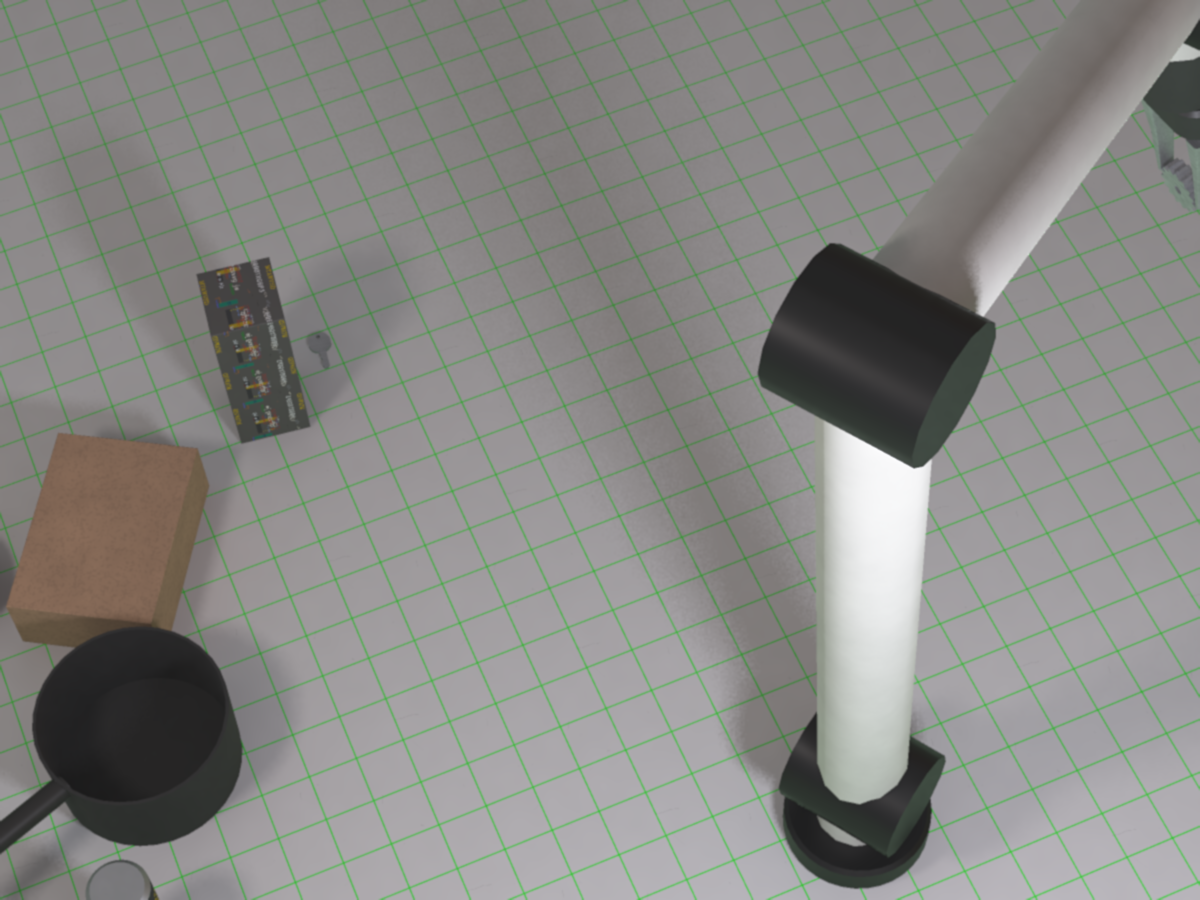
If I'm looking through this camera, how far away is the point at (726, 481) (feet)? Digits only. 7.9
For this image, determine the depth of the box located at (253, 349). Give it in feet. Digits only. 7.7
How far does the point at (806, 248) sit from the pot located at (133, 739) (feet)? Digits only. 2.7
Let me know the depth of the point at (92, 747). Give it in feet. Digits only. 7.5
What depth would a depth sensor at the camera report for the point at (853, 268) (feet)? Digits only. 4.9
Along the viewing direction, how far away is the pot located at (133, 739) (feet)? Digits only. 7.5
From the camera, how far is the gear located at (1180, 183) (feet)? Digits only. 6.9
